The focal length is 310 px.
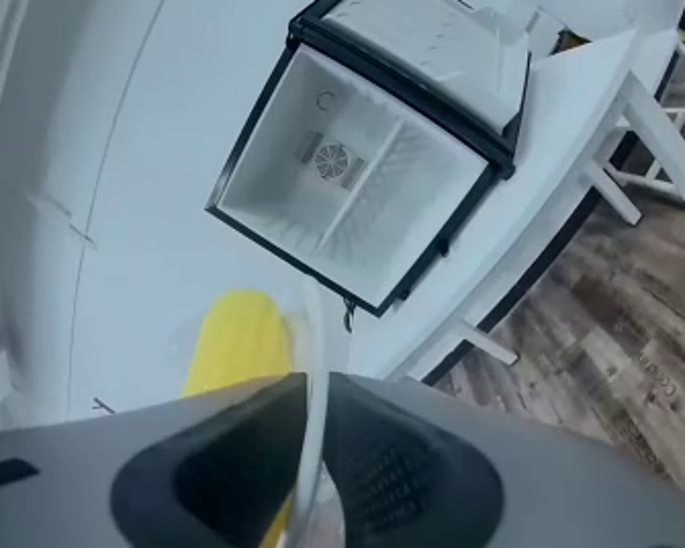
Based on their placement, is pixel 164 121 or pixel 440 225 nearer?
pixel 440 225

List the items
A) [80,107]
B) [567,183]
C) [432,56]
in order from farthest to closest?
[80,107] > [432,56] > [567,183]

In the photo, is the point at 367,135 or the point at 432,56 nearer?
the point at 432,56

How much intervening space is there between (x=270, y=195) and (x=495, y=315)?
3.792 ft

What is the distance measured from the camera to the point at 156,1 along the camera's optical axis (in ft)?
3.002

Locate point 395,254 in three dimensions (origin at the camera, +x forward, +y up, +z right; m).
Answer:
(0.741, 0.045, 0.128)

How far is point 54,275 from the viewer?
1610 mm

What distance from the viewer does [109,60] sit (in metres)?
1.033

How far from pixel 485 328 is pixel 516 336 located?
0.169m

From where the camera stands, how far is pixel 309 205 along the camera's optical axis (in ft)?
2.643

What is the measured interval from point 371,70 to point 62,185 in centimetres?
189.3

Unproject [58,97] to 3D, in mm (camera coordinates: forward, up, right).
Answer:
(1103, 907, -1552)

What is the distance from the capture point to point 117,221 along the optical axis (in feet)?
4.612

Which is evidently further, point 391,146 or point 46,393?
point 46,393

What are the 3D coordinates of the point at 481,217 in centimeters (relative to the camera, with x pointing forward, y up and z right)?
(55.4, 9.9, 26.3)

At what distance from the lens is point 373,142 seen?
2.362ft

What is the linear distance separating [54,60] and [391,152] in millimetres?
1899

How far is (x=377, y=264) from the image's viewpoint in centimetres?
81.0

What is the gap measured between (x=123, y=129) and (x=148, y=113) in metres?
0.176

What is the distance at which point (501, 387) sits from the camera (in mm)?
1193

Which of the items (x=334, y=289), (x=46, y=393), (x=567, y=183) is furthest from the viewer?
(x=46, y=393)

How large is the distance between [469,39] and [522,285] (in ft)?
3.611

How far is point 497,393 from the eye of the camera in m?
1.197
